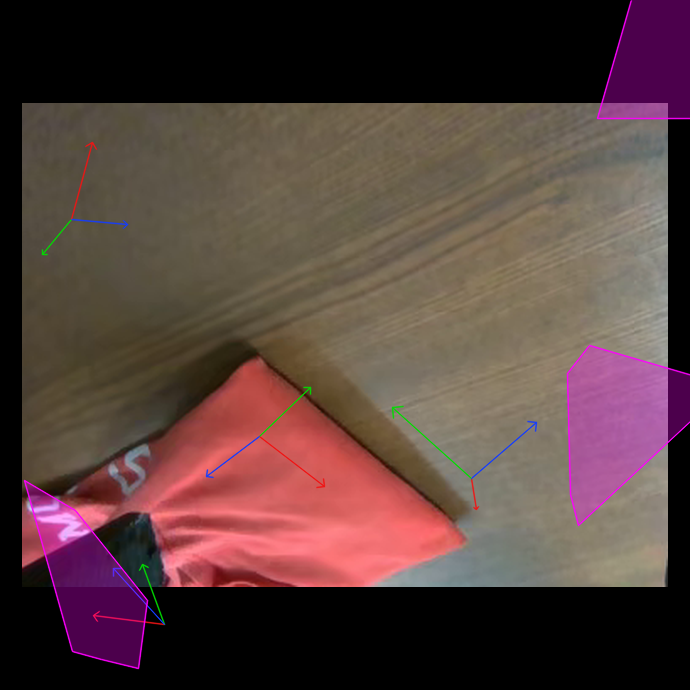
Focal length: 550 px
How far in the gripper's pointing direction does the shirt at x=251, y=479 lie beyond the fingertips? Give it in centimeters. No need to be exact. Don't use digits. Twenty centimetres
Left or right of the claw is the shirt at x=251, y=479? Left
